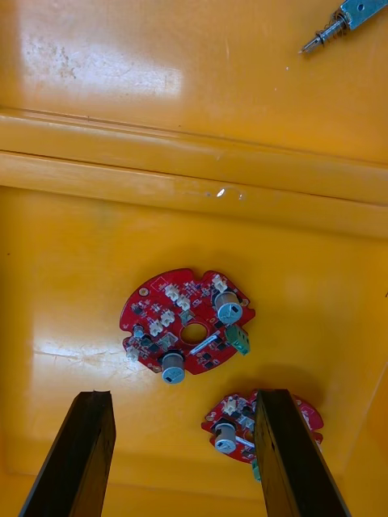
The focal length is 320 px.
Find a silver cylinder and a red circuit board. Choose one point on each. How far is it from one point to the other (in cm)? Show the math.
Silver cylinder: pixel (173, 367), depth ≈ 22.1 cm
Red circuit board: pixel (149, 302), depth ≈ 21.4 cm
Offset across the image ≈ 4.9 cm
Depth offset = 22.1 - 21.4 = 0.7 cm
Total distance = sqrt(offset across the image^2 + depth offset^2) = sqrt(4.9^2 + 0.7^2) = 4.9 cm
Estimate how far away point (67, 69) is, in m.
0.185
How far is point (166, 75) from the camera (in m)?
0.185
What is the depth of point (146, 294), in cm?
21.2
